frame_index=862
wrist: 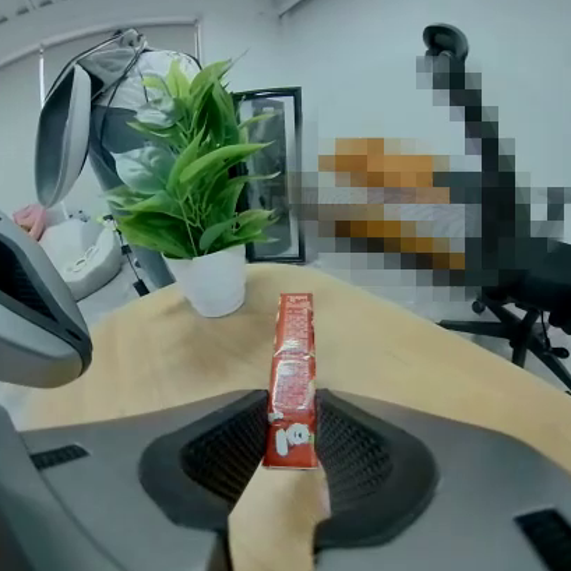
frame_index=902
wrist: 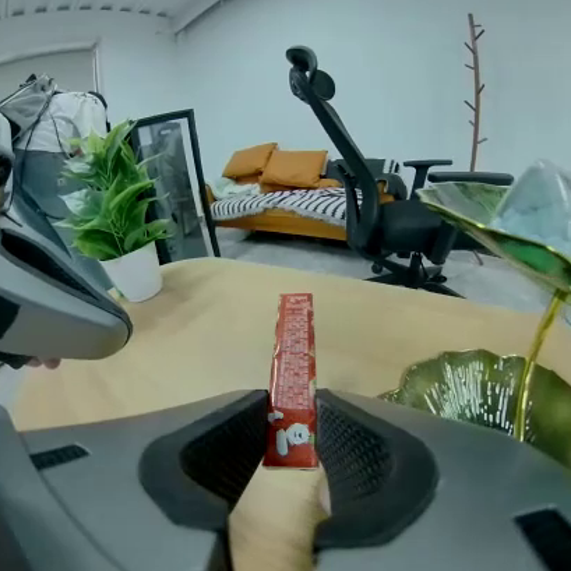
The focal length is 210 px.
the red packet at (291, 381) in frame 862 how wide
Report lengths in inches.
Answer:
1.0 inches
